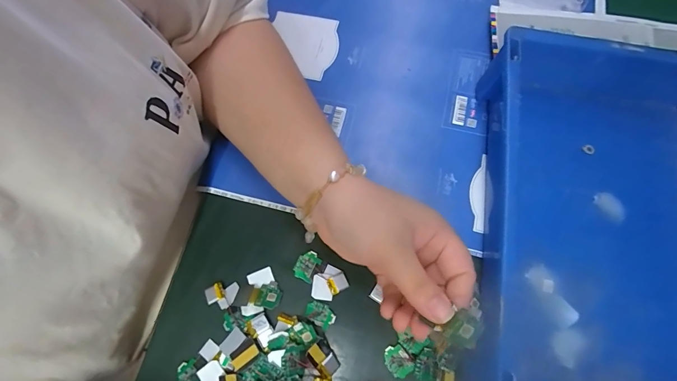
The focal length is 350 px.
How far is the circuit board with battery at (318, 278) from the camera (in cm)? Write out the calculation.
Opposite edges: (302, 254), (337, 294)
True size ≈ 4.6 cm
Size in pixels = √((337 - 302)² + (294 - 254)²) = 53 px
Distance = focal length · true size / size in pixels = 350 · 4.6 / 53 = 30.4 cm
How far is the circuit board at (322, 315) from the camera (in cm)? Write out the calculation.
Opposite edges: (307, 304), (333, 323)
True size ≈ 2.8 cm
Size in pixels = √((333 - 307)² + (323 - 304)²) = 32 px
Distance = focal length · true size / size in pixels = 350 · 2.8 / 32 = 30.6 cm
